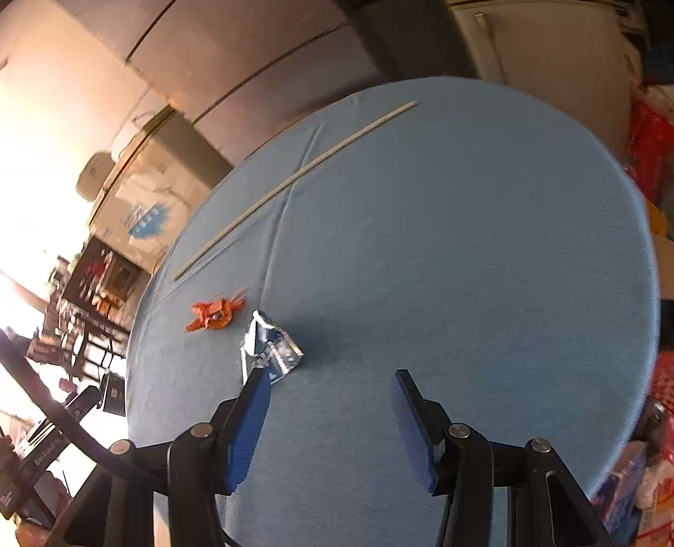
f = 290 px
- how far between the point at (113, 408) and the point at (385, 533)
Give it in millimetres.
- 1930 millimetres
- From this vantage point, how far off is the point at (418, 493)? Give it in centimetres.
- 14.6 centimetres
